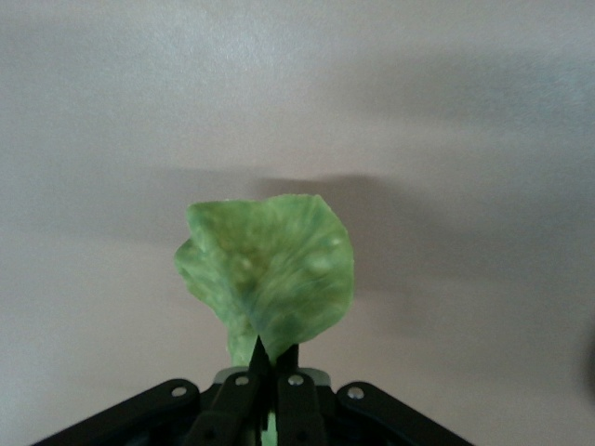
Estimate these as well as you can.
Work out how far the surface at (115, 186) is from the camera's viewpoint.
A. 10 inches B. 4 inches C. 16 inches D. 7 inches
A
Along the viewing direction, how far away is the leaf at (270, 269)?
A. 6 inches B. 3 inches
A
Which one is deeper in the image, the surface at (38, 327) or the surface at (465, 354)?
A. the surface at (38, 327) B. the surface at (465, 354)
A
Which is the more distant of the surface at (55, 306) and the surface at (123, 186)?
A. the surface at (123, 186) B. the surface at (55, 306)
B
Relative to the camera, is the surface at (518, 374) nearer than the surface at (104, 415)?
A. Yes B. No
B
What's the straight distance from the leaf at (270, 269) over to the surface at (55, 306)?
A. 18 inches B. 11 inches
B
